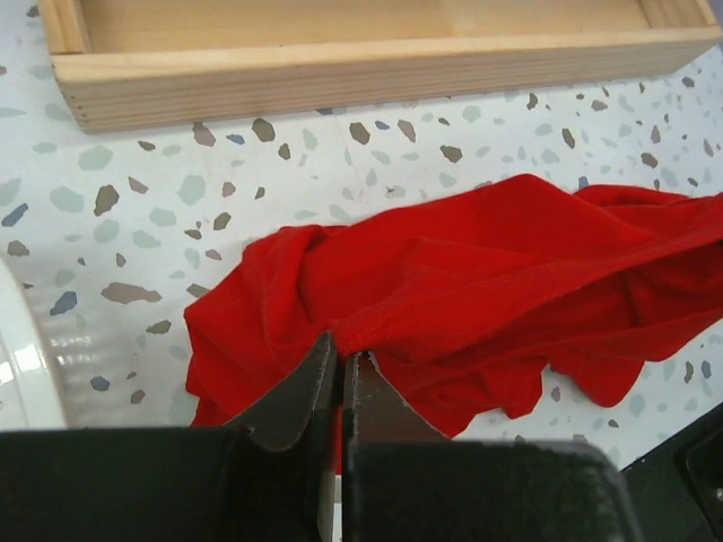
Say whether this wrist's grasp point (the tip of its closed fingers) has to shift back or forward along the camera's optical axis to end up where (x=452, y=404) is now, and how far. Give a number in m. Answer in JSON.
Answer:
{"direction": "forward", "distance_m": 0.132}

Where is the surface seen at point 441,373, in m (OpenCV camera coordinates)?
(0.040, 0.055, 0.246)

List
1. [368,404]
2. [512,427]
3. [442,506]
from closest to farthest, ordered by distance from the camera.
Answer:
[442,506]
[368,404]
[512,427]

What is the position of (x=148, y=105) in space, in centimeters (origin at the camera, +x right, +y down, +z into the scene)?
(-13.1, -10.1, 26.0)

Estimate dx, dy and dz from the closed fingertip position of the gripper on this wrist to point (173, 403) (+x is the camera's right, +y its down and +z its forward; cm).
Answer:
(-10.3, 4.9, 10.1)

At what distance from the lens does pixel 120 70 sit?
0.233 m

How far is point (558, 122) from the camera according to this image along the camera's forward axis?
40.2 centimetres

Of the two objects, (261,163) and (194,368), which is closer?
(194,368)

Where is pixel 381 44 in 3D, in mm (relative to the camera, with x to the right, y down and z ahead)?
(8, -153, 291)

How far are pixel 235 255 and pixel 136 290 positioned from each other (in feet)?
0.200

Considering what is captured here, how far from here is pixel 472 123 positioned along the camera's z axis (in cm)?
36.9

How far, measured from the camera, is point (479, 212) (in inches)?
11.63

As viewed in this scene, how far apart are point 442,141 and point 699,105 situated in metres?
0.338

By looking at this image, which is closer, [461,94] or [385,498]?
[385,498]

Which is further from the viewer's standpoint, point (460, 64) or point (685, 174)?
point (685, 174)

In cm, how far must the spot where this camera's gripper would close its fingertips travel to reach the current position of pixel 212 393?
11.0

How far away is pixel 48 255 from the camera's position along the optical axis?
9.73 inches

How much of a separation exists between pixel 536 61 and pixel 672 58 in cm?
19.2

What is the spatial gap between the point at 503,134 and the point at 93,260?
0.322 m

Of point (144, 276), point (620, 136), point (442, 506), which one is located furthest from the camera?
point (620, 136)

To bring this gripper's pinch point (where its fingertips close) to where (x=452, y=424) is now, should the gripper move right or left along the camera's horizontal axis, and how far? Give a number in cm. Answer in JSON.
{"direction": "right", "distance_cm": 6.3}

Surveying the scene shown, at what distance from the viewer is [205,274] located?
0.272 meters

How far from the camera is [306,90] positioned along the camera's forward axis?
29.8 cm

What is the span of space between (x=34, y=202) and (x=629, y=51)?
0.479m

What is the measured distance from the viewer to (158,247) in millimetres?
267

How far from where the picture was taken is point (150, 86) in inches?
9.69

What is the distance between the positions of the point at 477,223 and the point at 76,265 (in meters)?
0.246
